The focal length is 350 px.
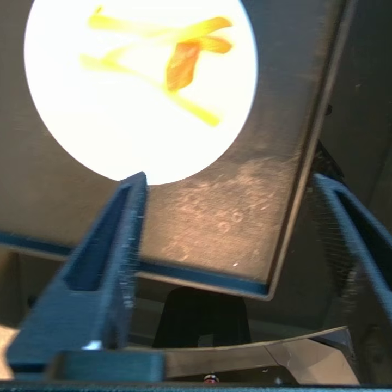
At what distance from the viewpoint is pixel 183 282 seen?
0.866ft

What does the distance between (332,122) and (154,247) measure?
0.507 feet

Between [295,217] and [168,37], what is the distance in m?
0.14

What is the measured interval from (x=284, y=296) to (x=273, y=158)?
0.12m

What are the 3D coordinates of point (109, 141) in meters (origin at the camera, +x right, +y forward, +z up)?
(-0.050, 0.205, 0.032)

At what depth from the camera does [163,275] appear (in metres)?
0.27

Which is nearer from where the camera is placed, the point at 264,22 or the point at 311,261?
the point at 264,22

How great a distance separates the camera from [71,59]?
7.89 inches

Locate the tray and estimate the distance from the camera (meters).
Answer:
[234,229], 0.252 meters

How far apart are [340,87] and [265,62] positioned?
0.160ft

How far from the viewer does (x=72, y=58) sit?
20.1 cm

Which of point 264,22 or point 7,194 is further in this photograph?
point 7,194

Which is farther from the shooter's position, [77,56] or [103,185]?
[103,185]

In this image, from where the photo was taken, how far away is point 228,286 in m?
0.26

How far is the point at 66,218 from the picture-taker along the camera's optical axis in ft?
0.88

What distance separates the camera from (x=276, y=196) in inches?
9.37

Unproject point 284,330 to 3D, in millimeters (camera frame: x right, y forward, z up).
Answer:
(75, 291, -113)

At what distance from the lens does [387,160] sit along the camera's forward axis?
224 millimetres
